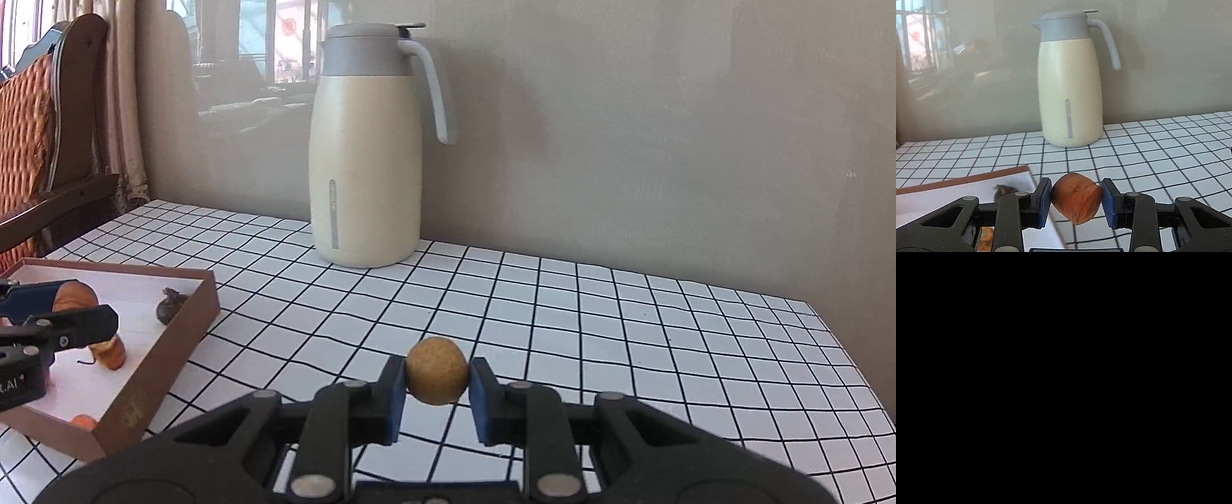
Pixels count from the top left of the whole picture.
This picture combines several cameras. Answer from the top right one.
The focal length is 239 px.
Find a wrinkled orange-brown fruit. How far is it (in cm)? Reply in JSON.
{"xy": [1077, 212], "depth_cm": 12.8}
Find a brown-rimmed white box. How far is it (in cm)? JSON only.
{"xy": [950, 183], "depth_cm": 30.9}
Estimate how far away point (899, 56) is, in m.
0.519
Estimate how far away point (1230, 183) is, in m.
0.322
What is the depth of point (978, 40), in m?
0.533
